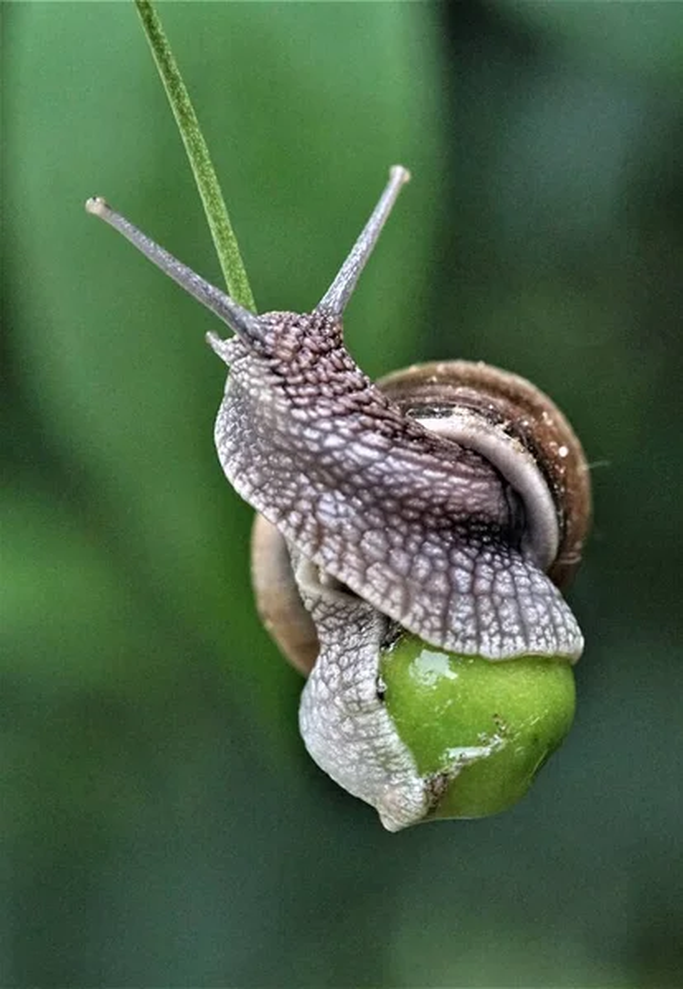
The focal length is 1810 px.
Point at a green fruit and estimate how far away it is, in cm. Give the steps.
Location: (475, 721)
Endpoints: (380, 676), (551, 752)
Apparent size = √((551 − 380)² + (752 − 676)²) = 187 px
Physical size ≈ 1.5 cm
Depth = focal length × physical size ÷ apparent size = 1810 × 1.5 ÷ 187 = 14.5 cm
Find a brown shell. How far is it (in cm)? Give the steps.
Location: (423, 401)
Endpoints: (258, 605), (555, 407)
Apparent size = √((555 − 258)² + (605 − 407)²) = 357 px
Physical size ≈ 3.4 cm
Depth = focal length × physical size ÷ apparent size = 1810 × 3.4 ÷ 357 = 17.2 cm
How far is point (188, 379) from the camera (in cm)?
18.9
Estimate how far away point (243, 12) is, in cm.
18.5
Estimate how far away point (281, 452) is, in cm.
15.1
